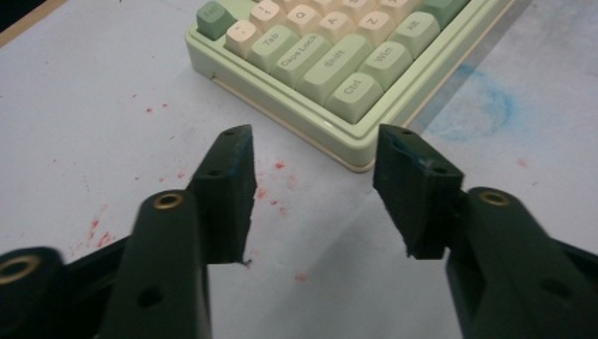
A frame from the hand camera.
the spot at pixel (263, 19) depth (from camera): 0.17 m
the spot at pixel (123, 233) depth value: 0.16 m
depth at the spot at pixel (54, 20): 0.31 m
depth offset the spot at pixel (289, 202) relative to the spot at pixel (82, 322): 0.09 m
